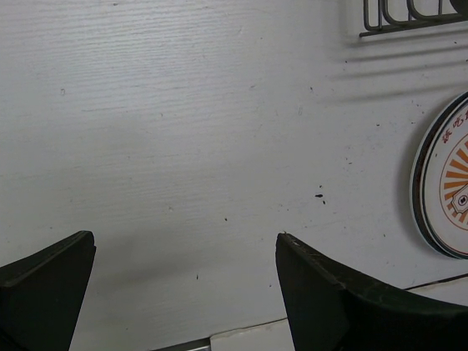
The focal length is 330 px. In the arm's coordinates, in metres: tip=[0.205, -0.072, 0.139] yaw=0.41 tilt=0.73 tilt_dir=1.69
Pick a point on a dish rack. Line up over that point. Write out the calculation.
Dish rack: pixel (395, 16)
Spot straight below the gripper: (150, 195)
Error right in the picture ≈ 0.219 m
Error up in the picture ≈ 0.156 m
Picture right, in the arm's axes = (cos(yaw), sin(yaw)) = (cos(0.41), sin(0.41)) = (0.917, 0.399)
Picture up, in the arm's axes = (-sin(yaw), cos(yaw)) = (-0.399, 0.917)
Move = error right × picture right + error up × picture up = 0.219 × (0.917, 0.399) + 0.156 × (-0.399, 0.917) = (0.139, 0.230) m
Target = tip + move = (0.205, -0.072) + (0.139, 0.230) = (0.344, 0.158) m
Distance to move = √(0.139² + 0.230²) = 0.269 m
Lined up to begin with (within 0.02 m)? 0.269 ≥ 0.02, so no
